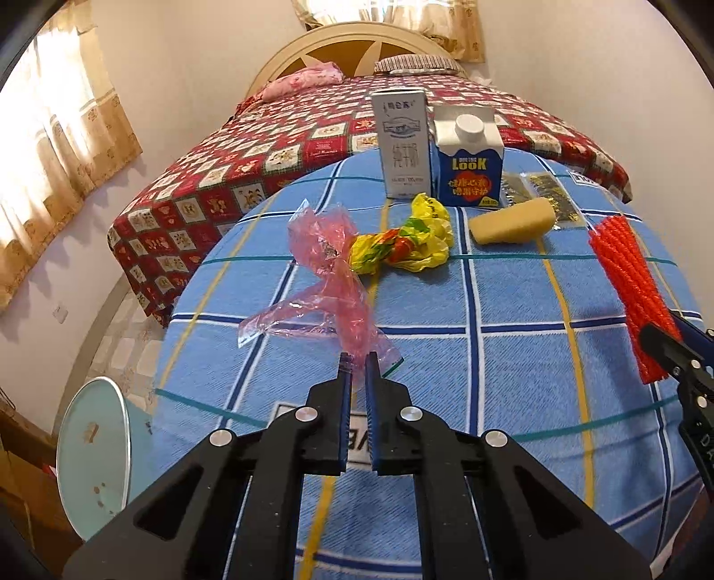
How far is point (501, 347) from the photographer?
6.67 inches

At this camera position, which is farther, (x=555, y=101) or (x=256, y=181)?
(x=555, y=101)

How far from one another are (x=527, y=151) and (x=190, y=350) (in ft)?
2.126

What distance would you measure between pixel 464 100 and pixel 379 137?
2.493 ft

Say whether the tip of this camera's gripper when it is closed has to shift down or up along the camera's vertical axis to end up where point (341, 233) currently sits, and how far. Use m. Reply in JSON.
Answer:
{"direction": "up", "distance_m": 0.070}

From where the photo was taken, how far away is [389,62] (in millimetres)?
1524

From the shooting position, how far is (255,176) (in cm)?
54.9

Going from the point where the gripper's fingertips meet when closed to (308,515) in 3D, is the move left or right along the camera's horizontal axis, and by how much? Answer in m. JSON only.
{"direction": "left", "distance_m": 0.027}

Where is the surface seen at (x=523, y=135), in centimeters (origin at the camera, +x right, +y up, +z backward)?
(35.8, 33.9, -44.0)

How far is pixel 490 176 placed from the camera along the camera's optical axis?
255mm

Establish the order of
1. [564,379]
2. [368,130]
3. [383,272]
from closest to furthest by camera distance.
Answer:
[564,379]
[383,272]
[368,130]

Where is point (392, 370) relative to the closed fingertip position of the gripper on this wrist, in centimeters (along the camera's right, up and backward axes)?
(2.4, -1.6, -4.5)

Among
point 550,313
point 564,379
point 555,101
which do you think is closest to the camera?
point 564,379

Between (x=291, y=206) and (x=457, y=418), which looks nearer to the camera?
(x=457, y=418)

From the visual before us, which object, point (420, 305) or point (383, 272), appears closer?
point (420, 305)

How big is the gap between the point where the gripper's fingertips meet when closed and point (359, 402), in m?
0.047

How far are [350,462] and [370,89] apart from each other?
1.498 m

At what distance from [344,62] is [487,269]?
7.947ft

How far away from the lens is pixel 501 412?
0.462 feet

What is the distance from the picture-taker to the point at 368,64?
170.0cm

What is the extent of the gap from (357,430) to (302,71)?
234.2 cm

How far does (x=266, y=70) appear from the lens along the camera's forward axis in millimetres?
1725

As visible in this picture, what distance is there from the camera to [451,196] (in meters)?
0.281

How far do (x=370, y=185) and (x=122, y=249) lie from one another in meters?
0.990

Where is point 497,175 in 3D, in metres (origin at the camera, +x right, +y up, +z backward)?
(0.152, 0.129, -0.252)

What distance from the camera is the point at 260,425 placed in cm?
15.8

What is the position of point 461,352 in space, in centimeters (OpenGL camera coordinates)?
(7.0, -4.0, -17.4)
